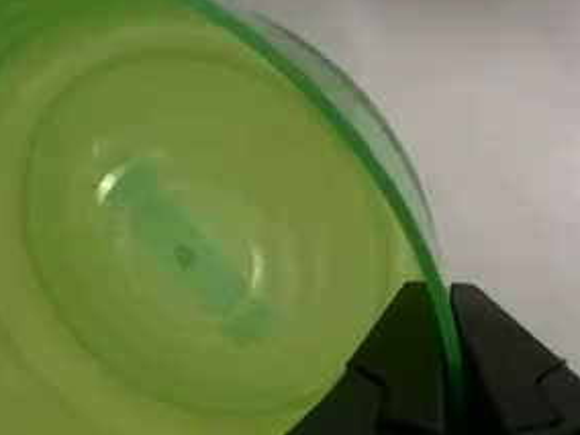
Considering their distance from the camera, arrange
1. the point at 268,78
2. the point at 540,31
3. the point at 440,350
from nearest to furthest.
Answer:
the point at 440,350 < the point at 268,78 < the point at 540,31

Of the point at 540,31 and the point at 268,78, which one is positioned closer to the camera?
the point at 268,78

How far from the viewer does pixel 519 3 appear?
27.1 centimetres

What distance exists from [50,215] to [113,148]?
0.076 feet

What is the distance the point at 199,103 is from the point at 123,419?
0.08 metres

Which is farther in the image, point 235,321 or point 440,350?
point 235,321

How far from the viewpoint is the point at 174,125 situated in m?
0.14

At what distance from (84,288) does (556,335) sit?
171mm

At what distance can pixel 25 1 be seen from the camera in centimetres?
13.0

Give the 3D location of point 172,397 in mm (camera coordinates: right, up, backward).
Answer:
(-27, -42, -158)

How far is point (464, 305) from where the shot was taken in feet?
0.31

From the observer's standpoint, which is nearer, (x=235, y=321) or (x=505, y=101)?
(x=235, y=321)

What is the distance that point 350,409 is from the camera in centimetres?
6.5

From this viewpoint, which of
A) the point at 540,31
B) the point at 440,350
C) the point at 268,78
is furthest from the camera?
the point at 540,31

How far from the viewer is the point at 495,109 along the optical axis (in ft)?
0.87

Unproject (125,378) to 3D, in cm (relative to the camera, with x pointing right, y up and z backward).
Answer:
(-3.8, -3.8, -16.1)

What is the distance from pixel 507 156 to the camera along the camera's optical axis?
0.26m

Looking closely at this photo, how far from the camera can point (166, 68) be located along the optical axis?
13.9 centimetres

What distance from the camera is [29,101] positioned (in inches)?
5.73

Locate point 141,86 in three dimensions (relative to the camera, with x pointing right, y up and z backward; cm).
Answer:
(-3.0, 2.7, -14.1)

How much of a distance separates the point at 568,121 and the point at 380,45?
9.0 centimetres

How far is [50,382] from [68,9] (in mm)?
85

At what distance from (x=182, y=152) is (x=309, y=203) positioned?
29 millimetres
